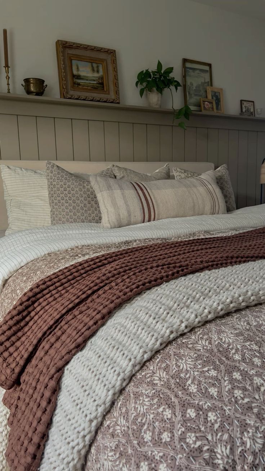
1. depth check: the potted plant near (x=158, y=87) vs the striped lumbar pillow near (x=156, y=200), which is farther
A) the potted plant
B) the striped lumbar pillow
A
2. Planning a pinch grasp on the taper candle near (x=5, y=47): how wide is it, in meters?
0.02 metres.
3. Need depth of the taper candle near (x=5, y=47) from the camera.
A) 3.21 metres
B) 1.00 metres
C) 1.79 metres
A
